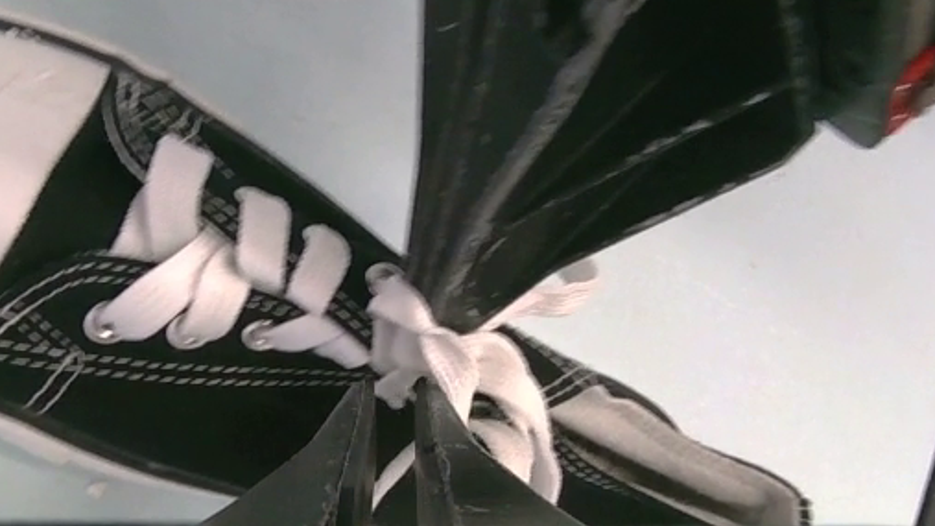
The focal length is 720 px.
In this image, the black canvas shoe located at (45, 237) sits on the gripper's left.
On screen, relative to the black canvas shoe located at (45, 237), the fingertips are lower.
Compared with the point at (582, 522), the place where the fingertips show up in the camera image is higher.
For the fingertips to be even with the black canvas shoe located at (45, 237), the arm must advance 22 millimetres.
